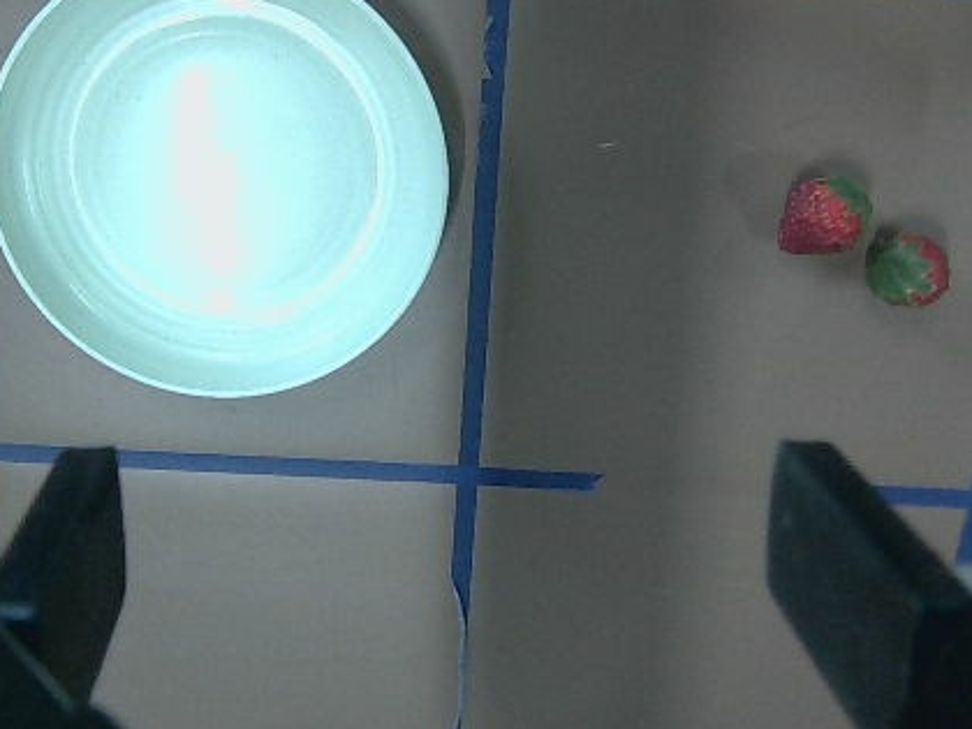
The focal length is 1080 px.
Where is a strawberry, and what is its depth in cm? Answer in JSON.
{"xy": [827, 211], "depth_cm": 44.2}
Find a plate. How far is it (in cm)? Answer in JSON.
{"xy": [216, 167], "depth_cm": 47.3}
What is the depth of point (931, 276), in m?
0.444
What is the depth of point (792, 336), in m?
0.486
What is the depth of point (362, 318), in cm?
47.8
